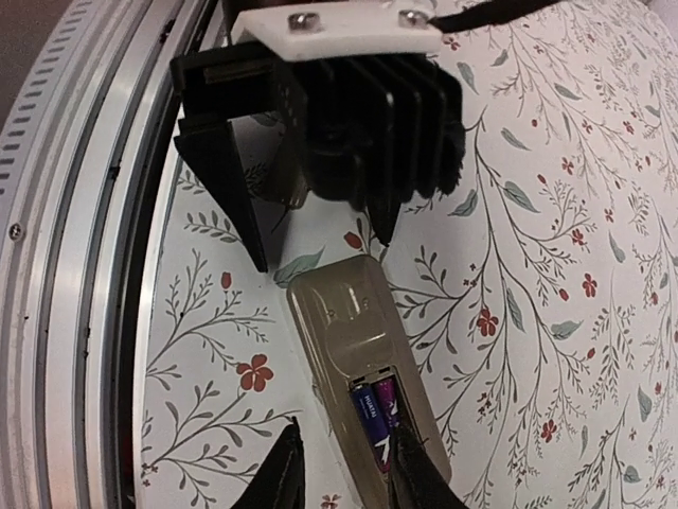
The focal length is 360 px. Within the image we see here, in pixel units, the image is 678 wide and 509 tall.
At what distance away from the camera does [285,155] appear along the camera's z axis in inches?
7.63

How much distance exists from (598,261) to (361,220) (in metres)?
0.183

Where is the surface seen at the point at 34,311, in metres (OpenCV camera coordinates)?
(-0.175, 0.034, 0.153)

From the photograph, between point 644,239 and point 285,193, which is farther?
point 644,239

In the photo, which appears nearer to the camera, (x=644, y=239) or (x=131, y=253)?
(x=131, y=253)

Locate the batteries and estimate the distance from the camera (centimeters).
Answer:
[376,419], 15.1 centimeters

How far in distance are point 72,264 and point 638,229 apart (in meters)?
0.416

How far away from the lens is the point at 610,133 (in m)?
0.262

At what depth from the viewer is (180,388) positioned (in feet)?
0.530

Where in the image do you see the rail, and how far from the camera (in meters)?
(74, 265), 0.164 meters

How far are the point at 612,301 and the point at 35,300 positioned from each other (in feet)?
1.261

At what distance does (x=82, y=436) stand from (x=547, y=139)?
0.367 metres

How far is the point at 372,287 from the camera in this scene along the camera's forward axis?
0.551 ft

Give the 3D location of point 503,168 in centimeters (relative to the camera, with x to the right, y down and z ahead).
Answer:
(11.1, -5.7, 22.4)

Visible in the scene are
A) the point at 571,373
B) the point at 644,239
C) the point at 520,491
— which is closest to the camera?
the point at 520,491

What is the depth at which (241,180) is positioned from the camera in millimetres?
138

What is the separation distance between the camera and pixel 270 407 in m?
0.167

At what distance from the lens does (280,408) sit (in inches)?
6.61

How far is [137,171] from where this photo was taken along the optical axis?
186 mm
